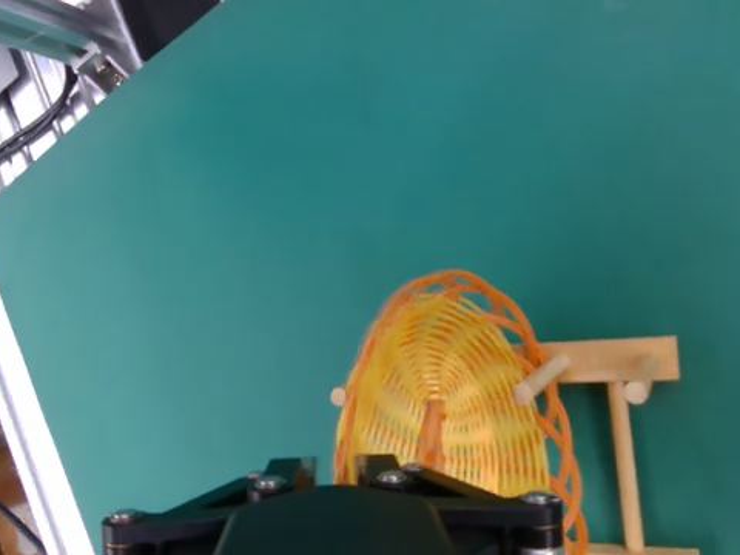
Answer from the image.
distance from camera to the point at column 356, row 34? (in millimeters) Around 441 millimeters.
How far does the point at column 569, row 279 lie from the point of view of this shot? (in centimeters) Around 39.1 centimeters.
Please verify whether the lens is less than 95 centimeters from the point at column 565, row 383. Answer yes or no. Yes.
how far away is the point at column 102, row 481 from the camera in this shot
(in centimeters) Around 54.1 centimeters.
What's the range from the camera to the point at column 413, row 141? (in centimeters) Around 42.7 centimeters.
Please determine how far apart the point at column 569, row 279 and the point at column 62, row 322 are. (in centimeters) Around 39.7 centimeters.
